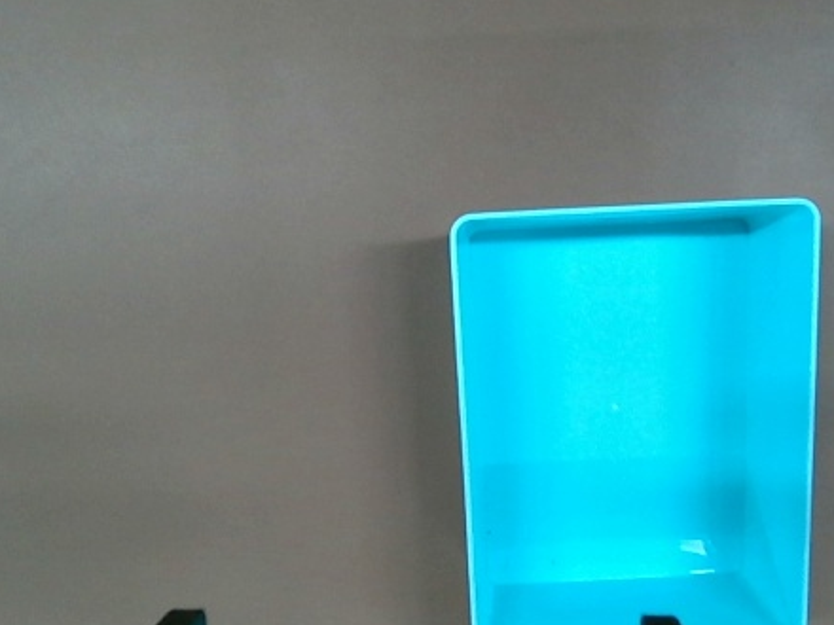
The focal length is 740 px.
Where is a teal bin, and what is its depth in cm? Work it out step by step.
Pixel: (635, 339)
Endpoints: (463, 439), (812, 422)
Size in the image = sqrt((812 - 463)^2 + (439 - 422)^2) = 349 px
Actual size: about 26.3 cm
Distance = focal length * actual size / size in the image = 740 * 26.3 / 349 = 55.8 cm
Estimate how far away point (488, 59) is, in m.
0.548
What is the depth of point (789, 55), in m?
0.547
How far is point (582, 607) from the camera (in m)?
0.589
